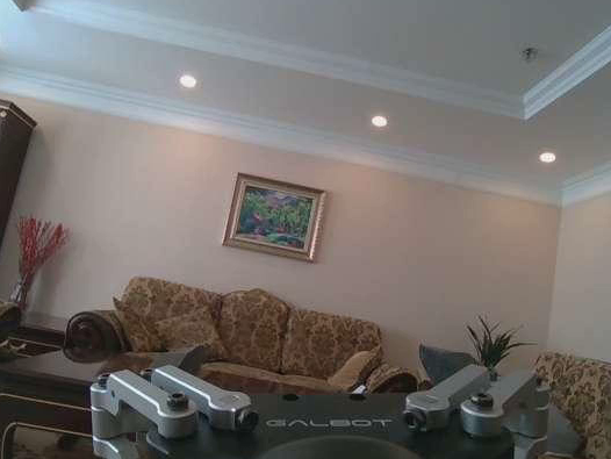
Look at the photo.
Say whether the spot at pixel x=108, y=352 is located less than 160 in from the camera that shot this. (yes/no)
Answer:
yes
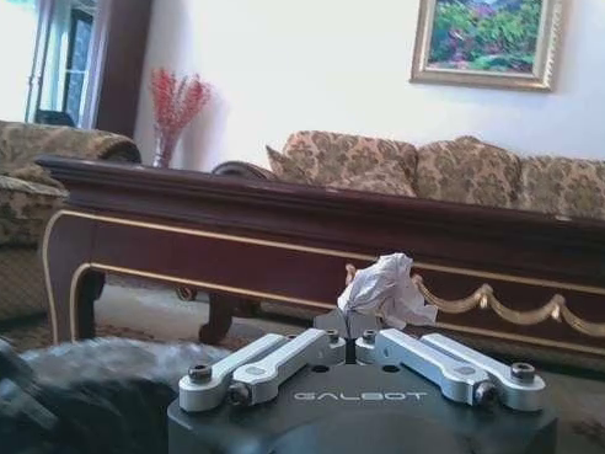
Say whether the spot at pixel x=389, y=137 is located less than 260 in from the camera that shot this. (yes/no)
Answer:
yes
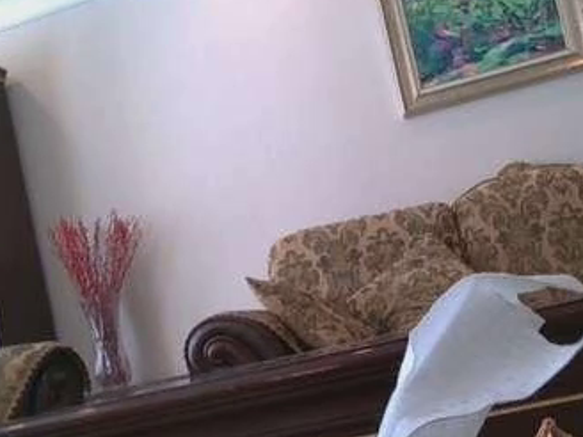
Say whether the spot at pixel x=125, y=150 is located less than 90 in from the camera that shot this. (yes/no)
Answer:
no
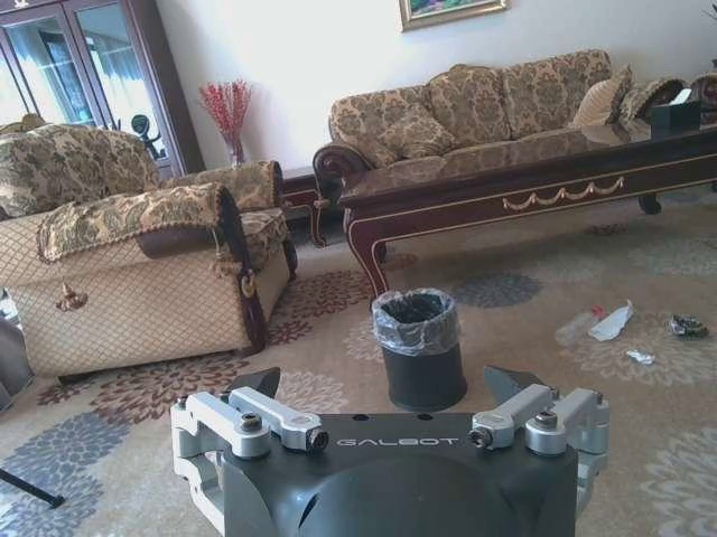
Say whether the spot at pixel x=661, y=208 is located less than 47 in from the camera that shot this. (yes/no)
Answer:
no
